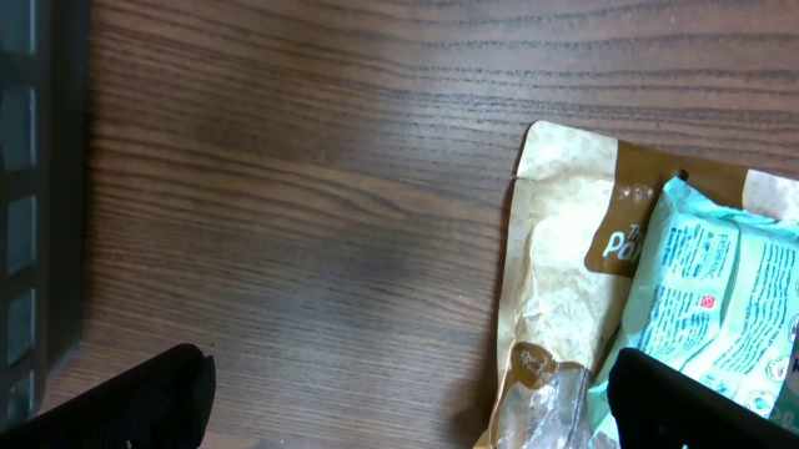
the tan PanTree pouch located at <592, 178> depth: 18.8 centimetres
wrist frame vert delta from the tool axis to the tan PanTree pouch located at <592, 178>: Up by 0.9 centimetres
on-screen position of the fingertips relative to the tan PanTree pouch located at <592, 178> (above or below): Below
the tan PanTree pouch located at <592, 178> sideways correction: Right by 9.0 centimetres
